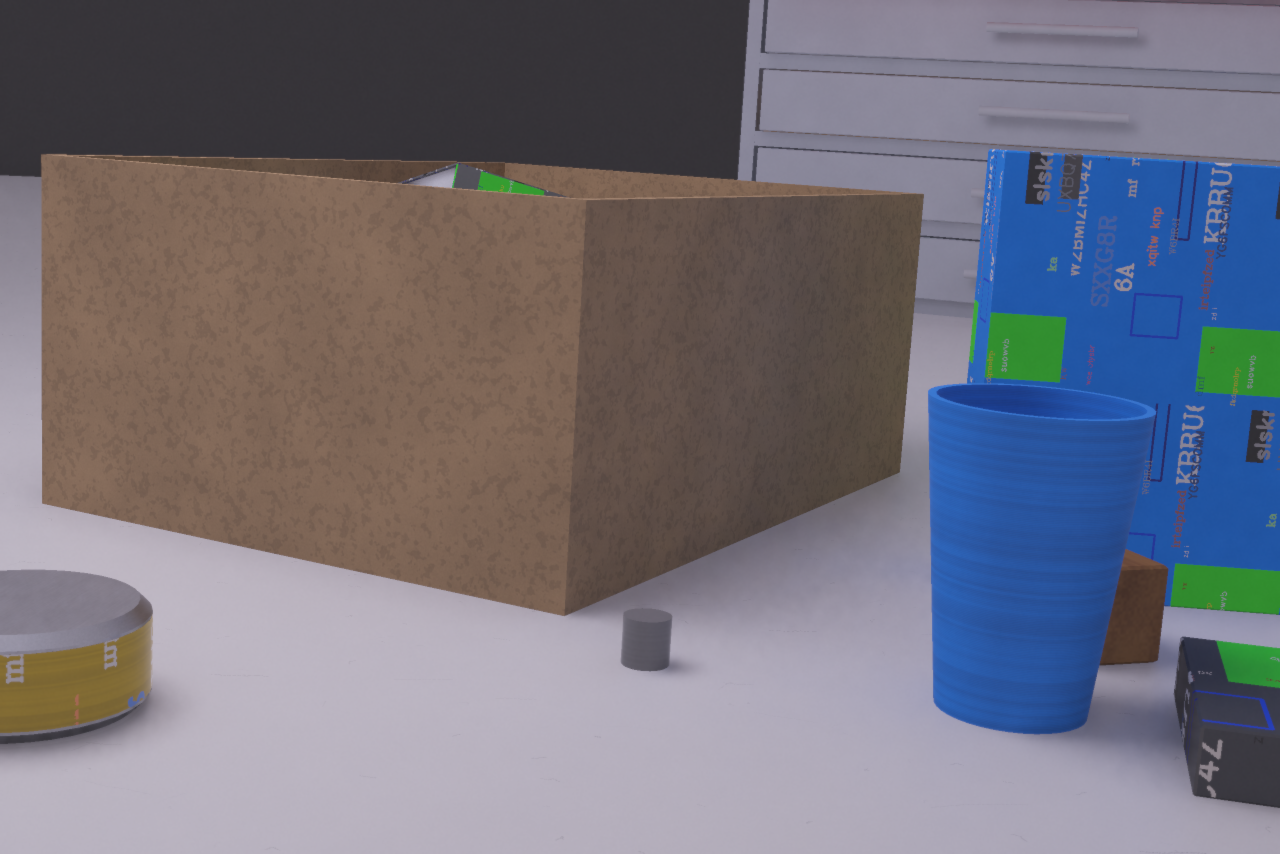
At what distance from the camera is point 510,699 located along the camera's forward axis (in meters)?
0.598

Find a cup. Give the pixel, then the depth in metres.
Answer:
(1027, 546), 0.576 metres

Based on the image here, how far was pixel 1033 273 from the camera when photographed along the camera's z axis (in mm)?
753

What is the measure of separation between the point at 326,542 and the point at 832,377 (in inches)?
12.15

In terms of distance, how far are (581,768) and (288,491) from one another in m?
0.277

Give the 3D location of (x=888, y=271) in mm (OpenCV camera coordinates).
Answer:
(143, -90, 985)

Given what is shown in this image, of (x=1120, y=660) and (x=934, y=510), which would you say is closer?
(x=934, y=510)

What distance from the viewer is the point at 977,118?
6.452 feet

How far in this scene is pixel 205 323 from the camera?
30.53 inches

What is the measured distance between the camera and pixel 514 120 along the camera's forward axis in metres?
4.462

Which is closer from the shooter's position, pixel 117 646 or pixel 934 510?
pixel 117 646

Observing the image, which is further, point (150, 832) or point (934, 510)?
point (934, 510)

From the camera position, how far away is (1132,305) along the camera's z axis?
0.752 m

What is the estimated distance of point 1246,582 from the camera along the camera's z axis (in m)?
0.769

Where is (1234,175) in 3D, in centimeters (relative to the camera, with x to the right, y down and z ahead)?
(25.7, -10.9, 73.9)

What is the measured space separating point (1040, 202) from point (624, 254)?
18.8 cm

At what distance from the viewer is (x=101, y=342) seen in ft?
2.651

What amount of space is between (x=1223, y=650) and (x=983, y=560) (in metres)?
0.110
